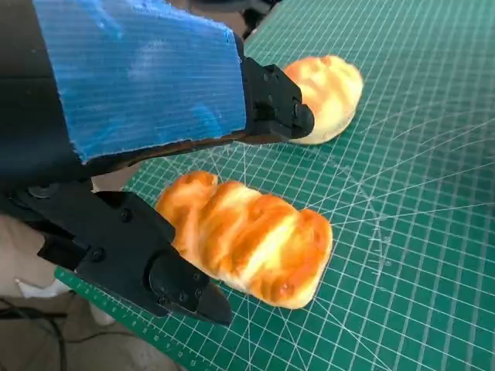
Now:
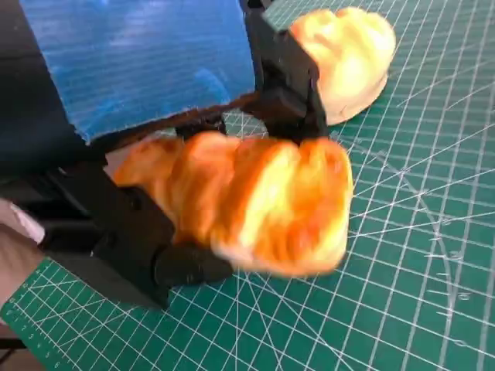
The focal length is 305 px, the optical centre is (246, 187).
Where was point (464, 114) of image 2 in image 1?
[403, 144]
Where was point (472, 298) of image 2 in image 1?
[392, 264]
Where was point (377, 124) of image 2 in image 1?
[345, 146]
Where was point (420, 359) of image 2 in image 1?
[360, 298]
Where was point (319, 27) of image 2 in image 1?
[310, 73]
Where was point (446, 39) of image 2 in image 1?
[398, 82]
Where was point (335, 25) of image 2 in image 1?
[322, 73]
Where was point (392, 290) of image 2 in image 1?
[347, 259]
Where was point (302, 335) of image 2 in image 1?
hidden
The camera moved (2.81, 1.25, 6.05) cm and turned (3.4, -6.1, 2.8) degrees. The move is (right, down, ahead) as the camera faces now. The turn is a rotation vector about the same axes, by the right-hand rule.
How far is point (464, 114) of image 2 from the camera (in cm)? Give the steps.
In image 1: (403, 144)
Lens distortion: small
Corrected for the turn = (403, 144) rotated by (-3.4, 6.1, -2.8) degrees = (443, 151)
Shift in y = 151 - 114 = 37 px
Pixels from centre = 151 - 187 = -36 px
Depth = (focal length * move down - pixels from centre * move ahead) / shift = (305 * 1.25 - (-36) * 6.05) / 37 = (381.25 - (-217.8)) / 37 = 599.05 / 37 = 16.2 cm
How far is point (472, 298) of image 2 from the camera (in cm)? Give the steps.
In image 1: (392, 264)
Lens distortion: small
Corrected for the turn = (392, 264) rotated by (-3.4, 6.1, -2.8) degrees = (442, 280)
Shift in x = 442 - 472 = -30 px
Pixels from centre = 442 - 246 = 196 px
Depth = (focal length * move right - pixels from centre * move ahead) / shift = (305 * 2.81 - 196 * 6.05) / (-30) = (857.05 - 1185.8) / (-30) = -328.75 / (-30) = 11.0 cm
